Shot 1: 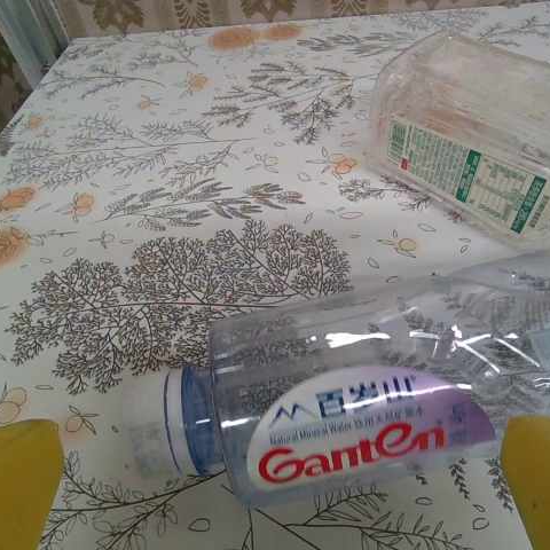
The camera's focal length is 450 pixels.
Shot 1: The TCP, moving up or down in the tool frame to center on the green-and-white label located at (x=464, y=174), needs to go 29 mm up.
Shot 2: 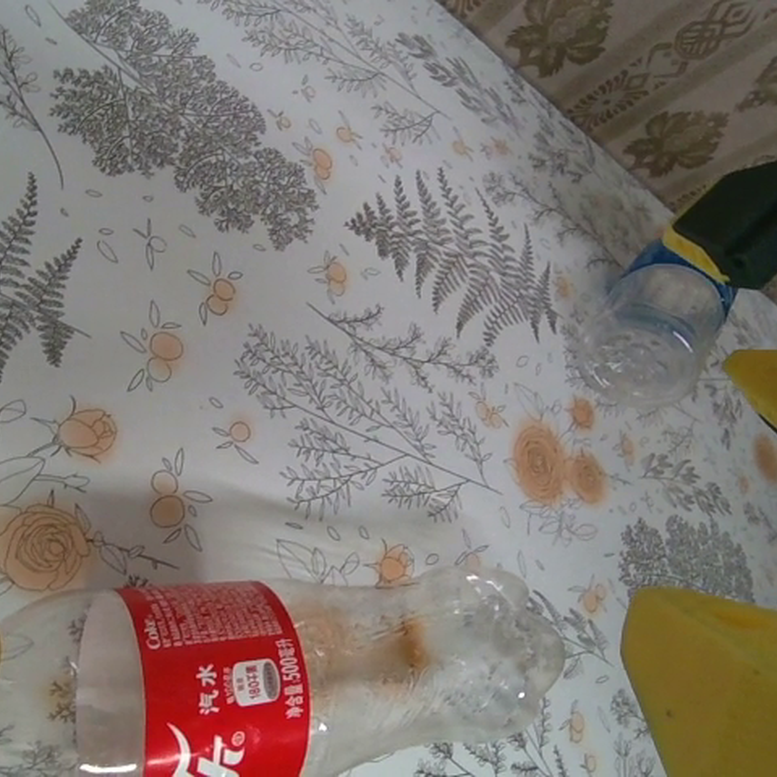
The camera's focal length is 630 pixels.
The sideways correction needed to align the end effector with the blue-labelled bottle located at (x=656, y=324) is 214 mm to the right.
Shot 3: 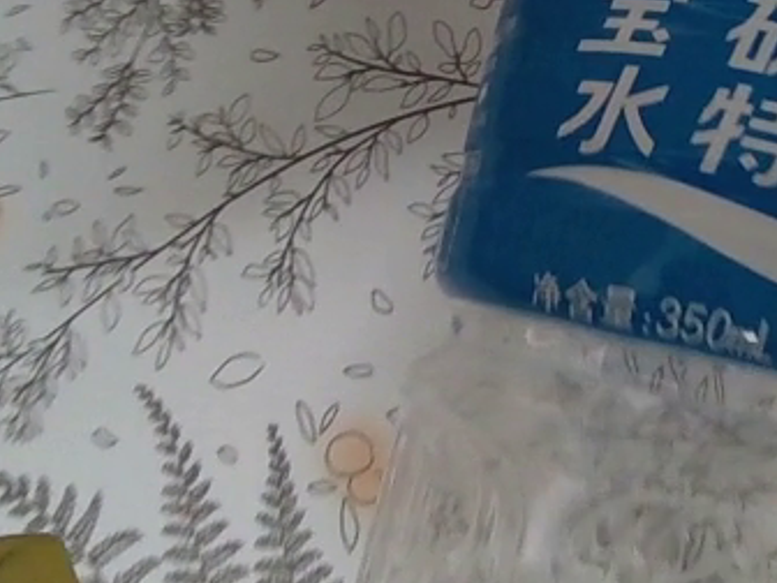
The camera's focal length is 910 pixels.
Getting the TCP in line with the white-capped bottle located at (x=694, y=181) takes 17 mm to the right and 36 mm up.
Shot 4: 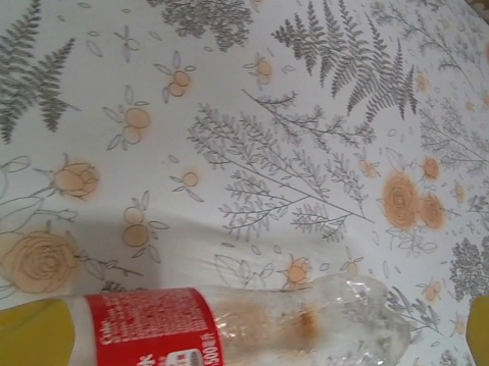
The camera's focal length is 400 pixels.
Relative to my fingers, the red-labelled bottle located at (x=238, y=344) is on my left.
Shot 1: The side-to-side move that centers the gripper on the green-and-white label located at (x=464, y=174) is 78 mm to the right.
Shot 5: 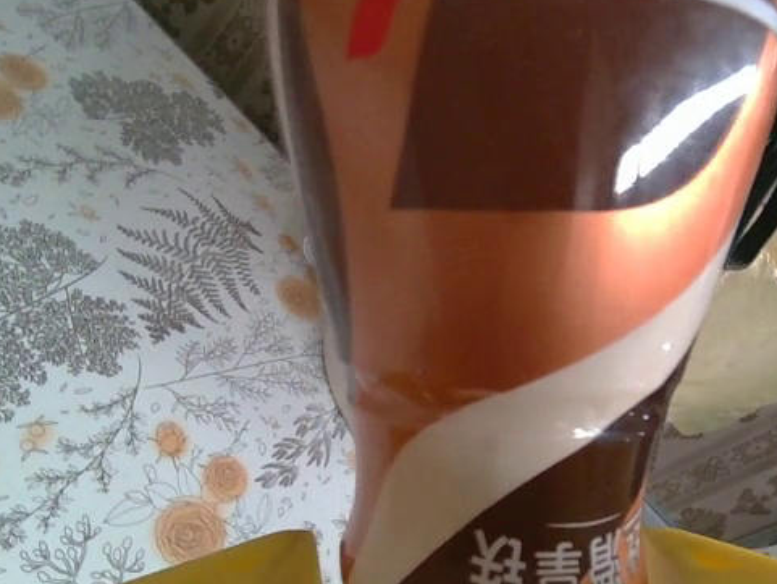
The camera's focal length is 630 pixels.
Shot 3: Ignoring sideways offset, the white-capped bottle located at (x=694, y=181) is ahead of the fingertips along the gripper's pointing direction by 17 mm.
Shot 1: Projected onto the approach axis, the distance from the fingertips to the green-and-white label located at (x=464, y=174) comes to 116 mm.
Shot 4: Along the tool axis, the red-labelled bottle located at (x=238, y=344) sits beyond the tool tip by 85 mm.
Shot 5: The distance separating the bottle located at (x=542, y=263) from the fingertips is 53 mm.
